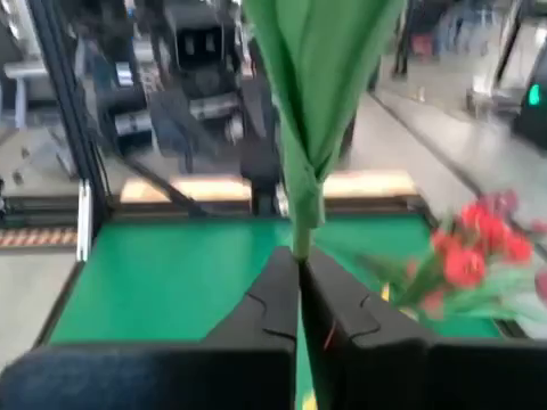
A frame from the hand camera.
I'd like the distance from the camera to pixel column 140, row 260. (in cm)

73.4

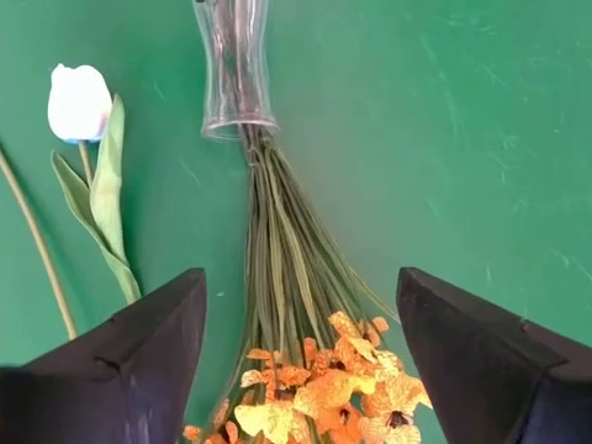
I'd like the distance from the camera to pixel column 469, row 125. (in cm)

28.0

